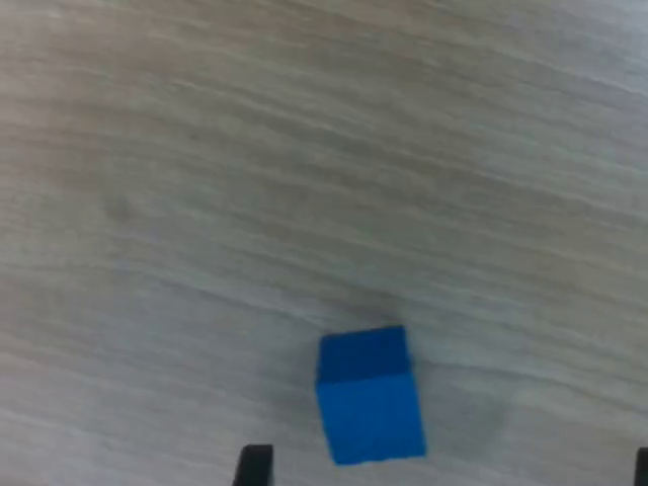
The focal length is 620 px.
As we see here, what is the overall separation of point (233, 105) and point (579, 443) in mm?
143

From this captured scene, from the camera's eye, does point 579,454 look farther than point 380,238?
Yes

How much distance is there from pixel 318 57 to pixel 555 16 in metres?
0.057

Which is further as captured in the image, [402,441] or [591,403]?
[591,403]

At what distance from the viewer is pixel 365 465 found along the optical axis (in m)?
0.197

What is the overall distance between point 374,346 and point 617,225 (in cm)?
7.2

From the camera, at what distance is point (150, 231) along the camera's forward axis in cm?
17.2

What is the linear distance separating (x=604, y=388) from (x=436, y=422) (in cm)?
5.0

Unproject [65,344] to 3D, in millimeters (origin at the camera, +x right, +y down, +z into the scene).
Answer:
(-77, 30, 186)

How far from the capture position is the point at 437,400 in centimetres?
18.7

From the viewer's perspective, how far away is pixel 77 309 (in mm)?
182

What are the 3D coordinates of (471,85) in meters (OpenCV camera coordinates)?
(0.037, -0.040, 0.155)

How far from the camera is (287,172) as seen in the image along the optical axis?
0.540ft

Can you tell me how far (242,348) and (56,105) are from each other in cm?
8.4

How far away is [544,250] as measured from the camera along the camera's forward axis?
0.555ft

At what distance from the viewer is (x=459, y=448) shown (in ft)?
0.633

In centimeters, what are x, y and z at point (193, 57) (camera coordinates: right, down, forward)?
(-3.2, -4.7, 15.6)

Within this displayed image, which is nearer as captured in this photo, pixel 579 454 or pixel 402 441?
pixel 402 441

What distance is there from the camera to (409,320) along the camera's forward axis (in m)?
0.178

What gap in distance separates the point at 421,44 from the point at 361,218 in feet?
0.154

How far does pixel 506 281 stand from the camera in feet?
0.567
